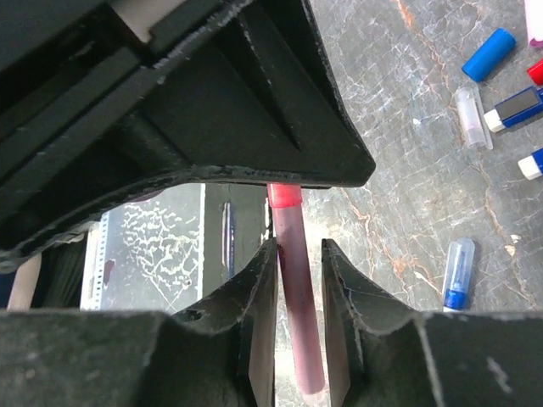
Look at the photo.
front-most of pixel (271, 276), pixel (531, 89)	pixel (271, 276)
camera depth of pixel (77, 276)	89.1 cm
viewer distance to pixel (450, 103)	24.1 cm
closest to lens, pixel (35, 292) or pixel (508, 195)	pixel (508, 195)
spatial distance pixel (508, 195) to pixel (35, 292)	105.4 cm
